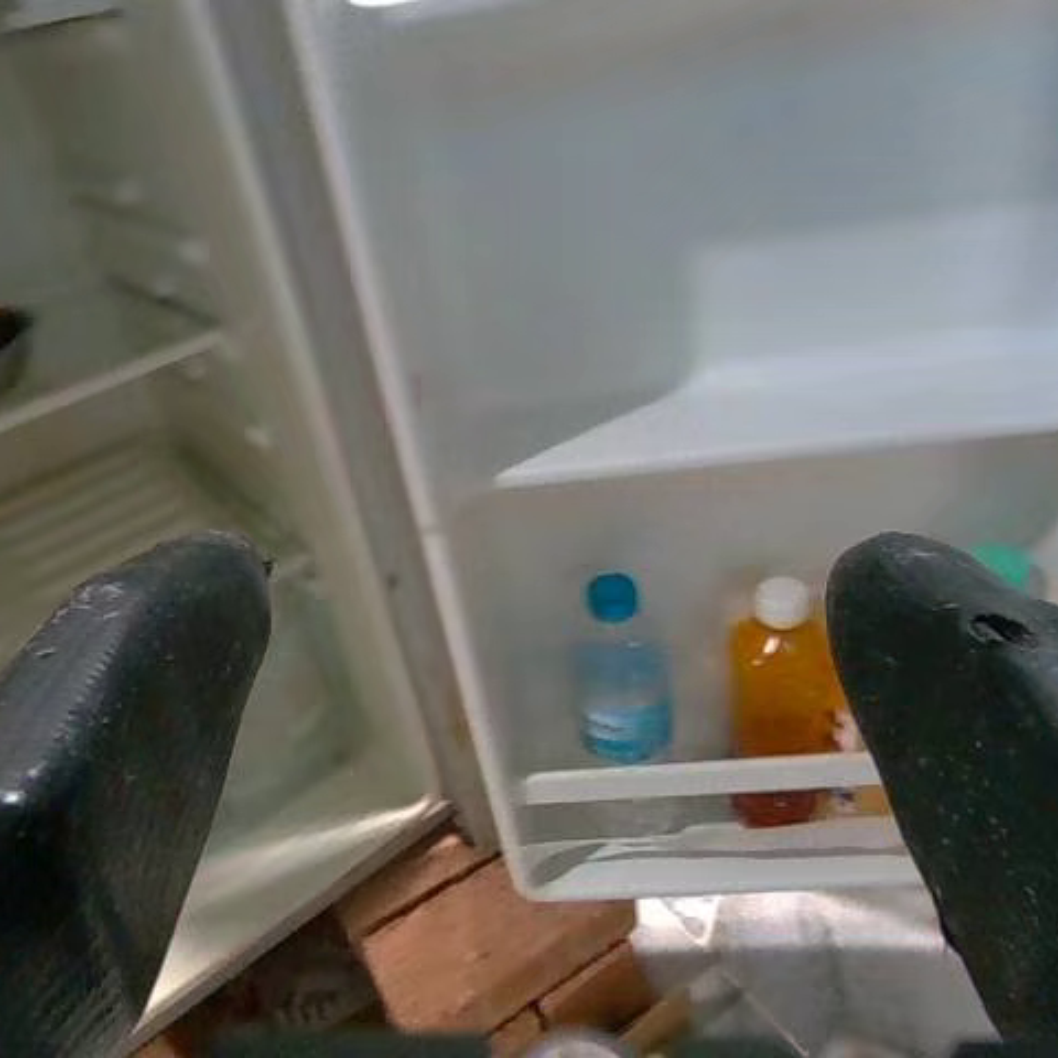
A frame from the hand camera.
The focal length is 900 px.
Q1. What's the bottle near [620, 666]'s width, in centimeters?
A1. 5.6

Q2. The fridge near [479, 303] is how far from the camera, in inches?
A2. 16.9

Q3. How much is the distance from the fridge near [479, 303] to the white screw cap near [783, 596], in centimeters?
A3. 23.8

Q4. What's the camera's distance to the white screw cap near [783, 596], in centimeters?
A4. 50.8

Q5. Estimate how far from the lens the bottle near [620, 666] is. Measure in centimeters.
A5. 53.0

